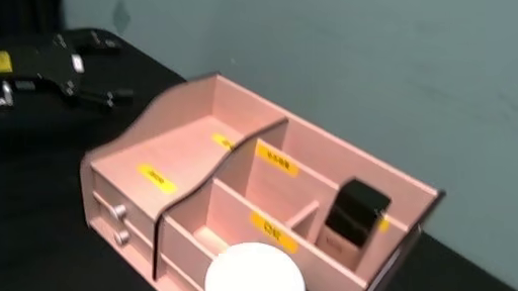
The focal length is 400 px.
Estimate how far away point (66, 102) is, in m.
0.43
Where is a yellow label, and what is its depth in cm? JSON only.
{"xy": [261, 223], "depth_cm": 34.2}
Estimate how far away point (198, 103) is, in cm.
46.9
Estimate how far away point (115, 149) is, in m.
0.41
